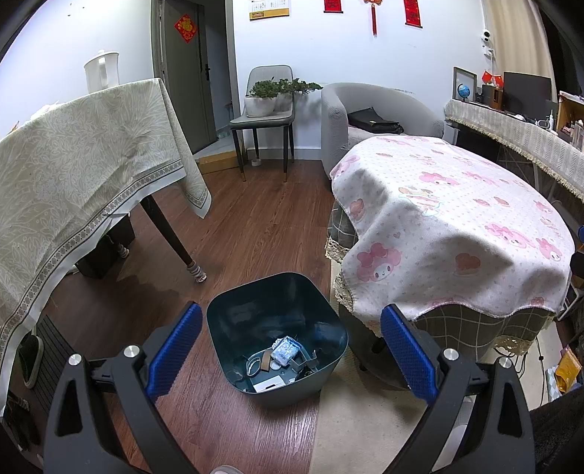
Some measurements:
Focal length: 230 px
- What's nearer the camera in this picture, the spot at x=219, y=132 or the spot at x=265, y=250?
- the spot at x=265, y=250
- camera to the spot at x=270, y=253 distance pls
No need to be exact. Spell it out.
- ninety-five centimetres
- how far apart the spot at x=328, y=166 and the spot at x=219, y=132
No need to be exact. Spell it out.
- two hundred nineteen centimetres
- The spot at x=412, y=341 or the spot at x=297, y=358, which one's closer?
- the spot at x=412, y=341
- Distance of the spot at x=297, y=358 relative to the spot at x=173, y=279? No need to be exact. Spell it out.
- sixty centimetres
